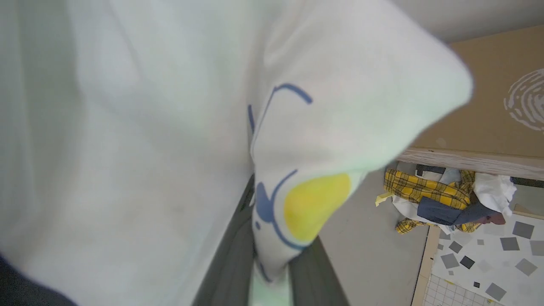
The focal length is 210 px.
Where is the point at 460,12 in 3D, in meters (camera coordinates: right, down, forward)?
(0.353, -0.261, 0.364)

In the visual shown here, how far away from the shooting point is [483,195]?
757mm

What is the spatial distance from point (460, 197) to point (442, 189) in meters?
0.08

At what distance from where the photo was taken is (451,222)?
2.914 feet

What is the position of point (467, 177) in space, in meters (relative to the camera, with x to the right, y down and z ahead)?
(0.804, 0.098, 0.821)

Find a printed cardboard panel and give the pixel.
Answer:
(480, 110)

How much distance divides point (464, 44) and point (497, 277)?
1.66m

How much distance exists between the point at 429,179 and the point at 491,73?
2.289 feet

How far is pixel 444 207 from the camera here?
86.9cm

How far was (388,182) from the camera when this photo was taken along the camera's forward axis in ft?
3.36

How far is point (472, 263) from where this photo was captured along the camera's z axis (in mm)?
1331

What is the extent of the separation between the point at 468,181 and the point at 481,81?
69.0 cm

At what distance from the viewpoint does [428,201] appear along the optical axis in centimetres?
88.5

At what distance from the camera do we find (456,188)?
833 millimetres

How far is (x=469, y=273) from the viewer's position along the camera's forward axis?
4.355 ft
